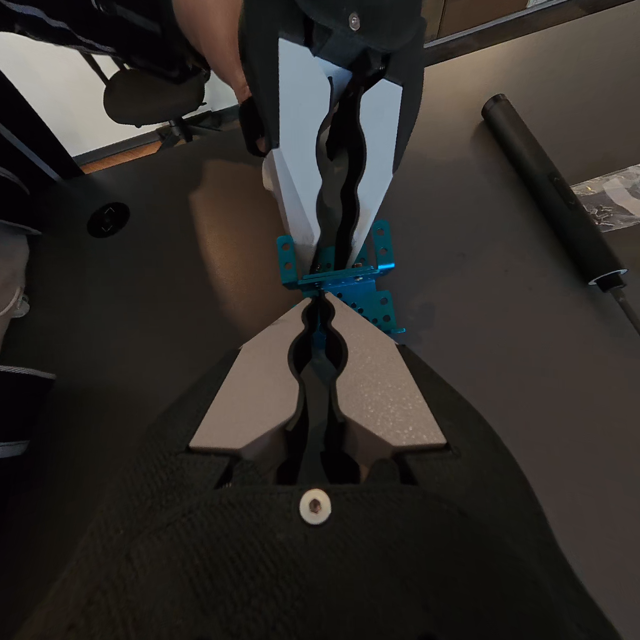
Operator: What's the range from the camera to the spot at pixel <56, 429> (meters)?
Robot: 0.156 meters.
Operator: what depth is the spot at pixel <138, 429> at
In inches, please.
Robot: 6.0 inches.
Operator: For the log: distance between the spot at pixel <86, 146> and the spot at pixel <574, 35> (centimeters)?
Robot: 268.3 centimeters.
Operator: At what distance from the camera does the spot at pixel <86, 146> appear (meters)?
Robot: 1.895 meters.
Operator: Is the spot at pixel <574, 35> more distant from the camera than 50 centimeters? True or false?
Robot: False.
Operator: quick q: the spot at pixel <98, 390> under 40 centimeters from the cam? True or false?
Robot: True.
